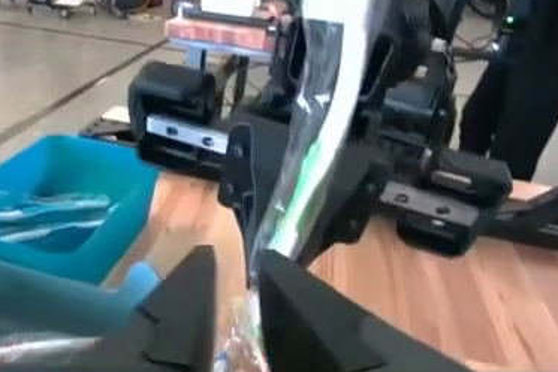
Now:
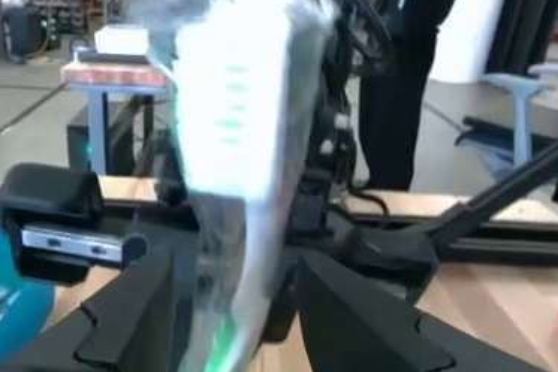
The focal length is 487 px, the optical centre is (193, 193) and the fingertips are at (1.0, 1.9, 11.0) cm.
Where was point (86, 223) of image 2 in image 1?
[199, 118]
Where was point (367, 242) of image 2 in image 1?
[447, 158]
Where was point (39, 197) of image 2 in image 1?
[169, 85]
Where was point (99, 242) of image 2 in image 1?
[209, 134]
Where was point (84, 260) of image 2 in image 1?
[193, 152]
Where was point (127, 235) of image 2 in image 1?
[234, 125]
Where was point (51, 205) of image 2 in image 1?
[177, 93]
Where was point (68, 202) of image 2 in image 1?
[191, 93]
